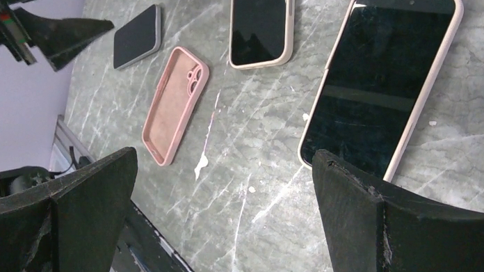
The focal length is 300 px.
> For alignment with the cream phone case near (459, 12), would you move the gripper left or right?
Hmm, right.
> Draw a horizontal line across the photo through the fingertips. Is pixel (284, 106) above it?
Yes.
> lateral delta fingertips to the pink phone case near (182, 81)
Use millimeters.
Roughly 66 mm left for the pink phone case near (182, 81).
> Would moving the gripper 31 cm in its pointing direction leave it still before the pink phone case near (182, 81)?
no
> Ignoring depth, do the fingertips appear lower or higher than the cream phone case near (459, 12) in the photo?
In the photo, the fingertips appear lower than the cream phone case near (459, 12).
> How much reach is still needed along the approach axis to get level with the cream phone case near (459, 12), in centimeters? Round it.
9 cm ahead.
